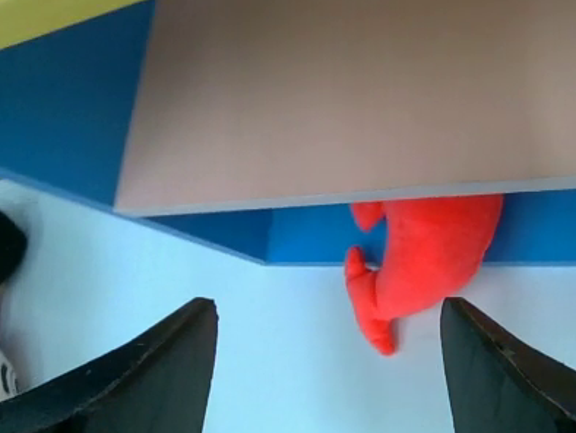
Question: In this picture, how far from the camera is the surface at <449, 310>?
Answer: The camera is 14 centimeters from the surface at <449, 310>.

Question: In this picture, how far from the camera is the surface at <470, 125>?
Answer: The camera is 20 centimeters from the surface at <470, 125>.

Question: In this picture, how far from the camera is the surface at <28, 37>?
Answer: The camera is 13 centimeters from the surface at <28, 37>.

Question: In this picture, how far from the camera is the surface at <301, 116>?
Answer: The camera is 25 centimeters from the surface at <301, 116>.

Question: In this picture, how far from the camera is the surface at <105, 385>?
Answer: The camera is 9 centimeters from the surface at <105, 385>.

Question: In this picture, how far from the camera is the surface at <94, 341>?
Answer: The camera is 50 centimeters from the surface at <94, 341>.

